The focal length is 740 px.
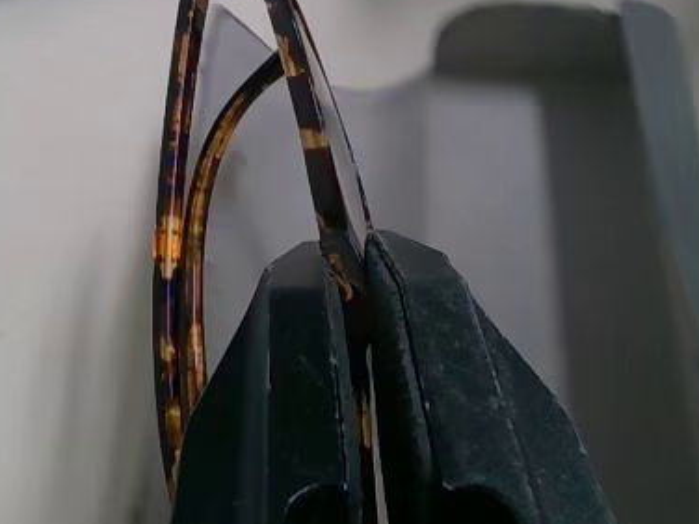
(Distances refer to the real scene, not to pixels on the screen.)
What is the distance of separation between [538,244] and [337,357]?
0.385 ft

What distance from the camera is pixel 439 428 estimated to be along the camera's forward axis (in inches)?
2.54

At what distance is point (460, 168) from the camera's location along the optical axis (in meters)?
0.190

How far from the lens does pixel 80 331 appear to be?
7.28 inches

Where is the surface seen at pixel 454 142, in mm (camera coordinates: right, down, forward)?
(27, -32, 193)

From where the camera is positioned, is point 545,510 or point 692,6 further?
point 692,6

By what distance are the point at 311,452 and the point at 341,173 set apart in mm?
43

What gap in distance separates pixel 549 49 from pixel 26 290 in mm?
156

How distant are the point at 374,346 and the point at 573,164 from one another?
123 mm

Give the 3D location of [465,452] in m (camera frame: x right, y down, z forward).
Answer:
(0.009, 0.016, 0.063)

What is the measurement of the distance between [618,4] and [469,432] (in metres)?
0.177

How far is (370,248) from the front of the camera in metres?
0.088

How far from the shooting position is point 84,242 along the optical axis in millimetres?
195

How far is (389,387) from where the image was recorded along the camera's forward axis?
73 mm

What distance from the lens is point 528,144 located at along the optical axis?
19.0cm

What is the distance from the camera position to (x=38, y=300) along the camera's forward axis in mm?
190

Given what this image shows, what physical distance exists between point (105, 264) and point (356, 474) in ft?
0.479

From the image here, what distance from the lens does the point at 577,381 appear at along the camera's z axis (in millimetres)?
164

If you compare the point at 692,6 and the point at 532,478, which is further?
the point at 692,6

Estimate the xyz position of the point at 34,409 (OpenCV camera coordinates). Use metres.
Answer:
(-0.078, 0.037, 0.178)

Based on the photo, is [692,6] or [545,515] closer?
[545,515]
